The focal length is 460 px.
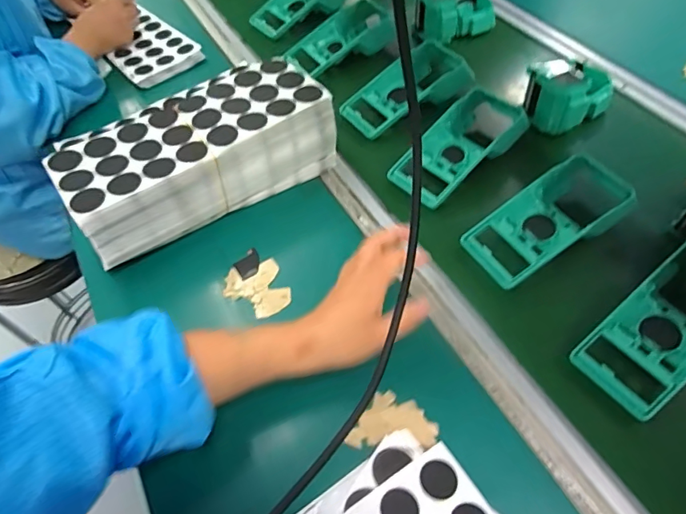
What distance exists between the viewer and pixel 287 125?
1.737 feet

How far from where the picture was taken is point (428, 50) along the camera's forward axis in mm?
685

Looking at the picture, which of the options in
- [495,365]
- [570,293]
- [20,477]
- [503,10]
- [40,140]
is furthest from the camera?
[503,10]

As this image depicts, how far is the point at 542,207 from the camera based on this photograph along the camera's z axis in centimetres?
51.7

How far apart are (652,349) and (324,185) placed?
1.294 feet

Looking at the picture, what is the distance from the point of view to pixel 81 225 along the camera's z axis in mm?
452

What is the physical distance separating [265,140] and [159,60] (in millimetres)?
370

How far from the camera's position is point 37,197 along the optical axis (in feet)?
2.456

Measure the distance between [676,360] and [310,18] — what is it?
77.6cm

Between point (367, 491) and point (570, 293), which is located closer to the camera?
point (367, 491)

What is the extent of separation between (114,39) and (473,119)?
61.4 cm

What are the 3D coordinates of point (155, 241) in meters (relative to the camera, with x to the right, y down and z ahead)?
(-0.210, -0.017, 0.520)

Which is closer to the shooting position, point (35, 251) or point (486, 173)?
point (486, 173)

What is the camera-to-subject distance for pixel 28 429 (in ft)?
0.880

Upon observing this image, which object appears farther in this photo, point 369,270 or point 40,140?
point 40,140

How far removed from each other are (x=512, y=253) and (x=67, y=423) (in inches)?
17.09

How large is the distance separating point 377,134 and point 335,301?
1.057ft

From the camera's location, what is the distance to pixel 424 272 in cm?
49.7

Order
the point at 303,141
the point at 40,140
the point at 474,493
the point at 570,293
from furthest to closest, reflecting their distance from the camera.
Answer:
the point at 40,140 > the point at 303,141 > the point at 570,293 > the point at 474,493

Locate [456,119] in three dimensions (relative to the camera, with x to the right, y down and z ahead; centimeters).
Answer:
(15.1, -18.3, 61.6)

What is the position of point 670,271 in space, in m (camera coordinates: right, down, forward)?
(0.343, 0.015, 0.474)

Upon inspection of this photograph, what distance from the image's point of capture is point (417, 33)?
79.8cm

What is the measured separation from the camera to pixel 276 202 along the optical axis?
0.576 m
